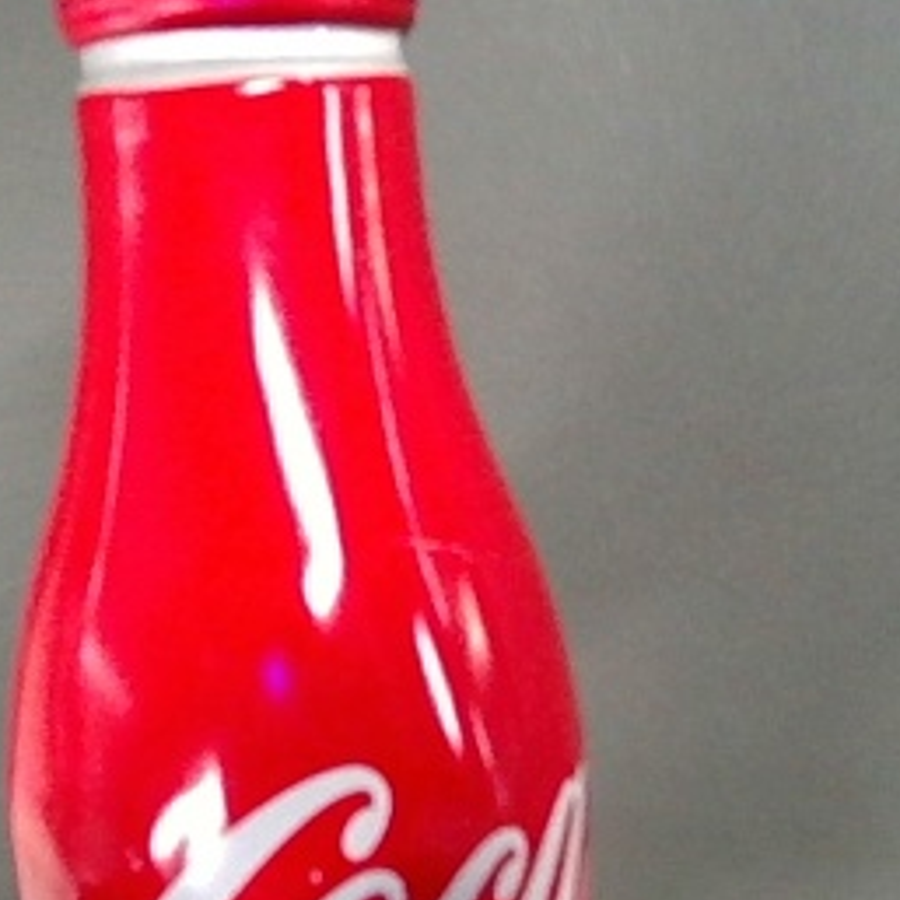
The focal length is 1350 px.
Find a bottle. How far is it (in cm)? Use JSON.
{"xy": [306, 845], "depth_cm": 9.7}
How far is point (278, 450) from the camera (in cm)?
9.6
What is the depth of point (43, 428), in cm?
23.7
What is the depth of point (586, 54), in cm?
23.3
